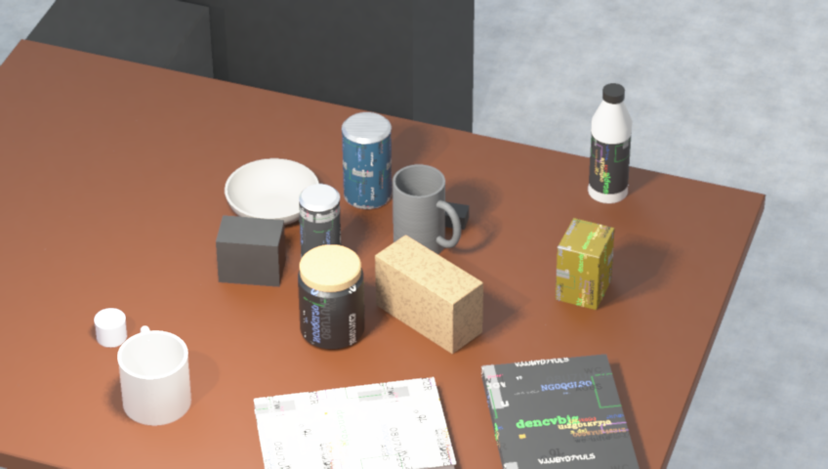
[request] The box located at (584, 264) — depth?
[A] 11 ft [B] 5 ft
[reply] [A] 11 ft
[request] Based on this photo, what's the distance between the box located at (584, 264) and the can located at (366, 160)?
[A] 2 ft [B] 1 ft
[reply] [B] 1 ft
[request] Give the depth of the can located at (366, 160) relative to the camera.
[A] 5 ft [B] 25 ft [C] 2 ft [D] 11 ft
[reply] [D] 11 ft
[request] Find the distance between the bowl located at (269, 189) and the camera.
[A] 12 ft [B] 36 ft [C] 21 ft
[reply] [A] 12 ft
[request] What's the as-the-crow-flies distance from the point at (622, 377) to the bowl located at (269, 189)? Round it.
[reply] 2 ft.
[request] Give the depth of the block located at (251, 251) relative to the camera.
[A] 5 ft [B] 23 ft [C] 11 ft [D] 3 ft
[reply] [C] 11 ft
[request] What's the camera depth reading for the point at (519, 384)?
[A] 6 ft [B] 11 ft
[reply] [B] 11 ft
